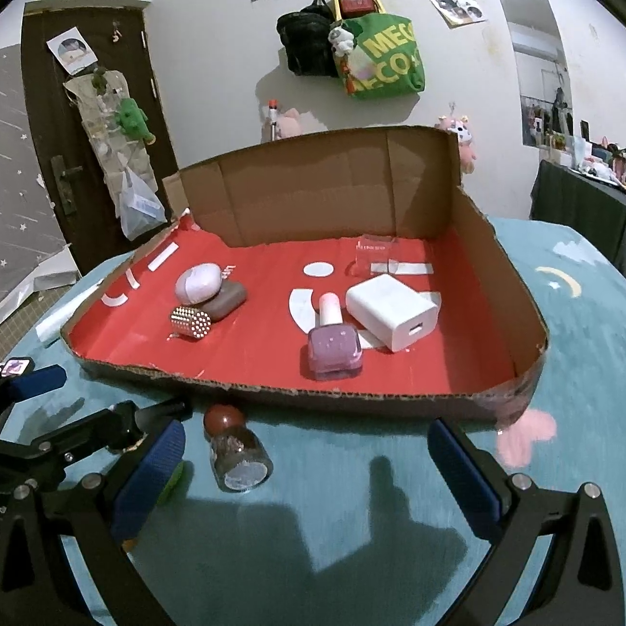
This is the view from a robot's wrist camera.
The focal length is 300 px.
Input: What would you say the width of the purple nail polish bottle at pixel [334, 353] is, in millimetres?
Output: 33 mm
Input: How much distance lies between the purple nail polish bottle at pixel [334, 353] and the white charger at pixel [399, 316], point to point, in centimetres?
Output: 5.1 cm
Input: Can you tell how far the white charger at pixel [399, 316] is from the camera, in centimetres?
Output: 19.2 cm
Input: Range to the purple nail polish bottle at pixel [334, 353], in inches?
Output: 7.2 in
